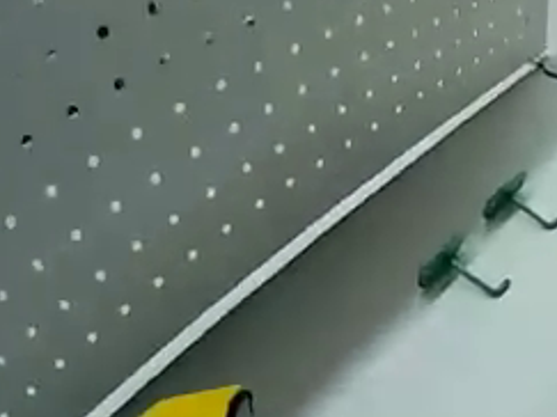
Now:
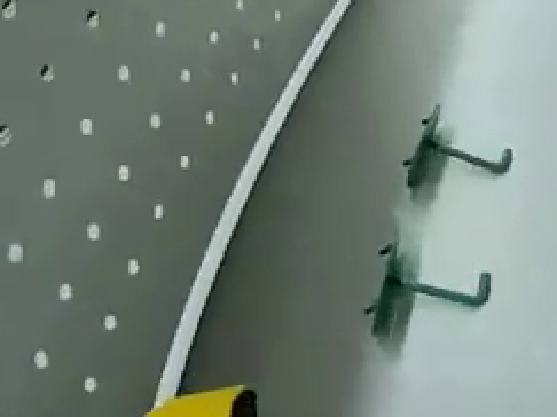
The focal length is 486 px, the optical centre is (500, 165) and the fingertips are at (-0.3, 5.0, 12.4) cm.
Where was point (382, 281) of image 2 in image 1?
[440, 254]
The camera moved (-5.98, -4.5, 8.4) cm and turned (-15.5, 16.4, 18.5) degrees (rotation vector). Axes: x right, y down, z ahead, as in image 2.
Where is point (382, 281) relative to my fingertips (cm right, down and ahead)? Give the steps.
Match in image 1: (440, 254)
Lens distortion: small
Corrected for the turn = (440, 254) rotated by (15.5, -16.4, -18.5) degrees = (306, 163)
Disparity in y = 163 - 281 = -118 px
Pixels from centre = 163 - 165 = -2 px
Depth = (focal length * move down - pixels from centre * move ahead) / disparity = (486 * (-4.5) - (-2) * 8.4) / (-118) = (-2187 - (-16.8)) / (-118) = -2170.2 / (-118) = 18.4 cm
Right of the camera ≈ -4.7 cm
Down from the camera ≈ 4.6 cm
Offset = (right, down, depth) - fingertips = (-4.7, 4.6, 18.4) - (-0.3, 5.0, 12.4) = (-4.4, -0.4, 6.0) cm
Between the fingers? no
